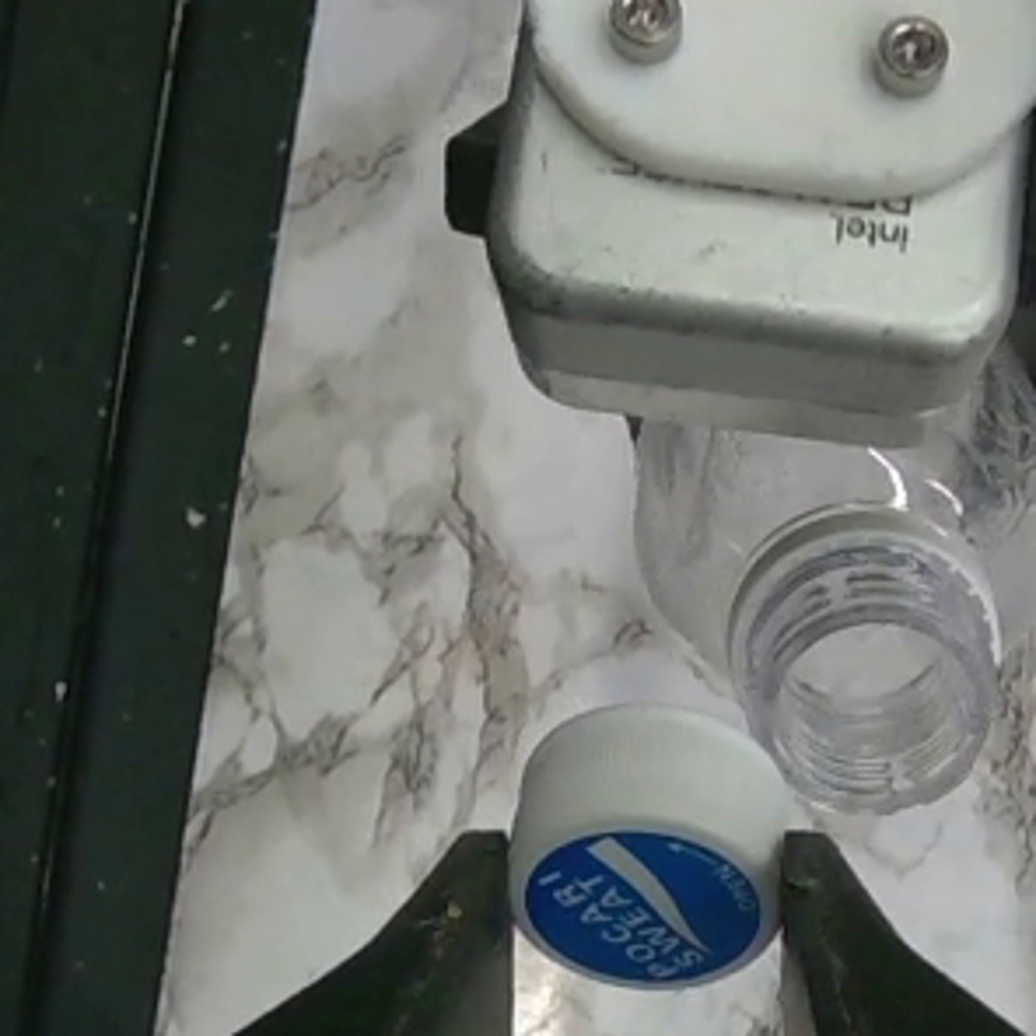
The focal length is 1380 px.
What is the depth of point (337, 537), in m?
0.411
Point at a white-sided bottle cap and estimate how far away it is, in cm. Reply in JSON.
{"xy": [656, 810], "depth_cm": 13.6}
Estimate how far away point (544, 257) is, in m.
0.105
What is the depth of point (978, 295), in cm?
10.5
